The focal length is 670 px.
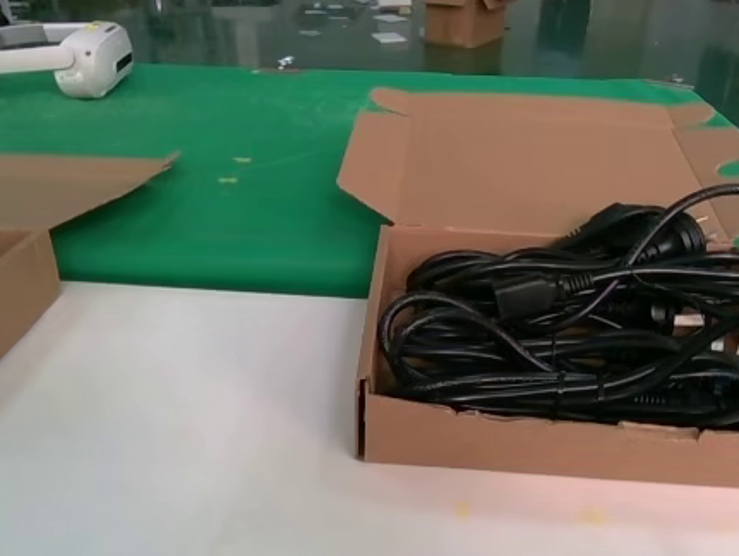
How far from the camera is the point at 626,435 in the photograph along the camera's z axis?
0.300 metres

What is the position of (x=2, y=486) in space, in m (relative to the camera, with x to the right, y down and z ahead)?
(-0.179, 0.102, 0.325)

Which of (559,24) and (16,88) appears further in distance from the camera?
(559,24)

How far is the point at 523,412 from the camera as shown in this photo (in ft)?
1.114

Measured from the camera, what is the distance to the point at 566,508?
0.311m

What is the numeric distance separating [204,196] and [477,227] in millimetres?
255

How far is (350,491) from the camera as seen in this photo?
0.321m

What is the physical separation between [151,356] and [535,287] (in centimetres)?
23.6

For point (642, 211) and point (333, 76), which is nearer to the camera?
point (642, 211)

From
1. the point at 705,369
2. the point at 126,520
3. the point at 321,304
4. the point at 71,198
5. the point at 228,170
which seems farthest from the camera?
the point at 228,170

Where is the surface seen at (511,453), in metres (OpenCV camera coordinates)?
(0.069, 0.085, 0.319)

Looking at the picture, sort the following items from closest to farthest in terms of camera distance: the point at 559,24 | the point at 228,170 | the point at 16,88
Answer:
1. the point at 228,170
2. the point at 16,88
3. the point at 559,24

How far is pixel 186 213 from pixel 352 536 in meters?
0.351

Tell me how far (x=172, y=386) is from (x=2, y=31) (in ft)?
2.565

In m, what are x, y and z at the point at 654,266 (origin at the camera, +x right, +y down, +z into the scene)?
(0.159, -0.006, 0.373)

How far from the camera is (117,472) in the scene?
0.333m

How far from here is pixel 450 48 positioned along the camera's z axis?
4.174 metres

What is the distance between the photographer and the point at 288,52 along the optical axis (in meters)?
4.108

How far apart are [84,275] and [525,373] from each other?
33.3 cm

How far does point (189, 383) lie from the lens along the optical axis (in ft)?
1.290

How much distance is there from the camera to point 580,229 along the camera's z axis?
44.0cm

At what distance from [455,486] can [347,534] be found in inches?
2.33
